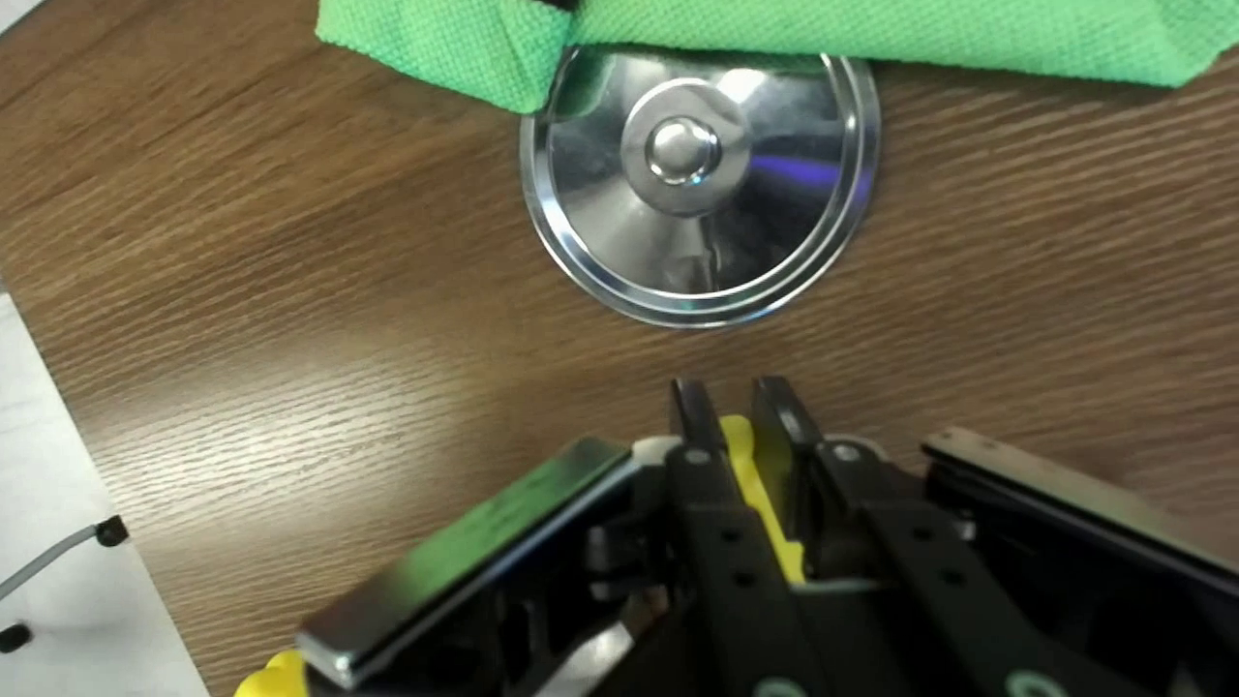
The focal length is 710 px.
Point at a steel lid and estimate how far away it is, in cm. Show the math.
Pixel: (692, 247)
Opposite edges: (522, 179), (870, 196)
Apparent size = √((870 − 522)² + (196 − 179)²) = 348 px
True size ≈ 9.6 cm
Depth = focal length × true size ÷ apparent size = 710 × 9.6 ÷ 348 = 19.6 cm
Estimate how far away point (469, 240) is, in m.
0.22
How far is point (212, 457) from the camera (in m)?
0.28
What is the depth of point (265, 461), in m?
0.27
